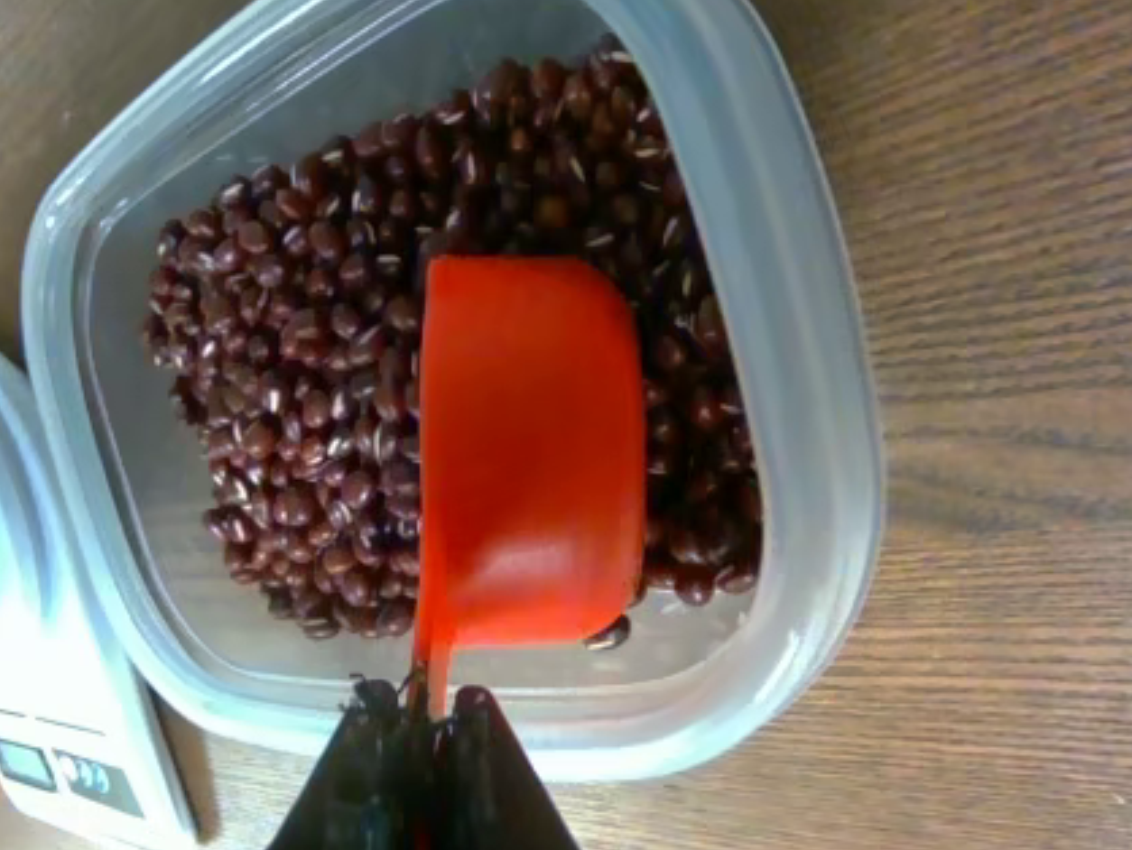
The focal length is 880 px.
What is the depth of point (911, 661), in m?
0.16
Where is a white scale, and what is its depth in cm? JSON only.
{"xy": [58, 697], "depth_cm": 34.4}
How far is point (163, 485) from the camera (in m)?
0.20
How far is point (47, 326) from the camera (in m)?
0.18
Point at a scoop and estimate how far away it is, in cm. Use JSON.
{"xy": [534, 407], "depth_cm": 10.9}
